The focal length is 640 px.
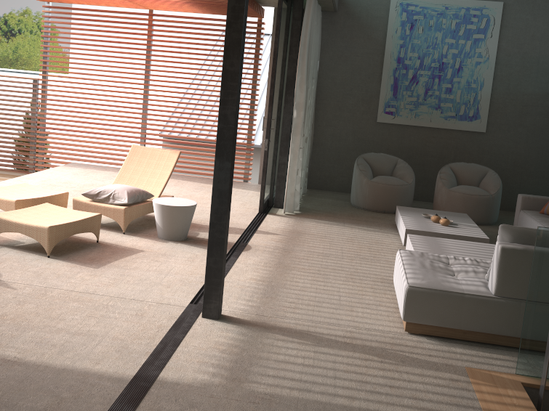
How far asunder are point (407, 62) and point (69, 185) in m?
5.61

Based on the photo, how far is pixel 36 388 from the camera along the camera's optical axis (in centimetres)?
348

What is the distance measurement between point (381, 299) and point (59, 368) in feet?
9.10

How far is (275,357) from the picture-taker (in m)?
4.14

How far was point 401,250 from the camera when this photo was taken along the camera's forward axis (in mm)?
5566

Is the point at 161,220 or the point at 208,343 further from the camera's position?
the point at 161,220

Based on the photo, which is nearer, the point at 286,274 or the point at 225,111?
the point at 225,111

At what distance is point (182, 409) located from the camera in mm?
3394

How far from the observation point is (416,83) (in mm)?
10357

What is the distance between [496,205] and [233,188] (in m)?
3.95

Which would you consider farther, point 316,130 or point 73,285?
point 316,130

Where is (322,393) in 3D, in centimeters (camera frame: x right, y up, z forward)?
(27, -107, 374)

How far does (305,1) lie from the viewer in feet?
30.9

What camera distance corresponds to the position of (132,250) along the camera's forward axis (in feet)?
20.5

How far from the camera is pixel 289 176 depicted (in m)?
8.54

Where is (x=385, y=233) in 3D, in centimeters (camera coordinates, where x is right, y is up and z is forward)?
(137, -34, 804)

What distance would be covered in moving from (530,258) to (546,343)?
2.00 ft

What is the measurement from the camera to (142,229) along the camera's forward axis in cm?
713

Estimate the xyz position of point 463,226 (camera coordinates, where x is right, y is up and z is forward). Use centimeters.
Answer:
(222, -24, 768)

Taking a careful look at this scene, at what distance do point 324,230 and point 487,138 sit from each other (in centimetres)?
404

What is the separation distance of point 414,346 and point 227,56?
7.84ft

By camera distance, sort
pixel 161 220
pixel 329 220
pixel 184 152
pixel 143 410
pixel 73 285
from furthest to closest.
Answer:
pixel 184 152, pixel 329 220, pixel 161 220, pixel 73 285, pixel 143 410

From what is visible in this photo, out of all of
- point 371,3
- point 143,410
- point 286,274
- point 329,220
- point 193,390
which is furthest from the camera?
point 371,3
